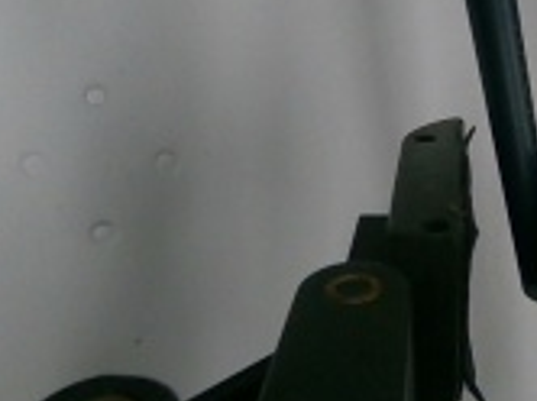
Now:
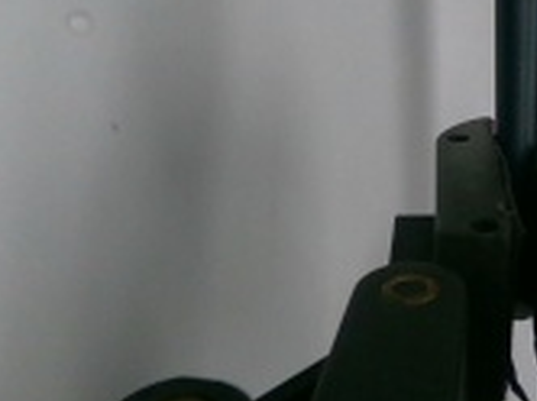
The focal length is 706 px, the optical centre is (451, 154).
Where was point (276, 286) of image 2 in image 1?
out of view
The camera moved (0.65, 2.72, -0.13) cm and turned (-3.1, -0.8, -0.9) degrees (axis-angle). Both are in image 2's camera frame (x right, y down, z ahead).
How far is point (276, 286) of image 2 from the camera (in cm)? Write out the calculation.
Match in image 1: out of view, so can't triangulate
Depth by eye ≈ 12.5 cm
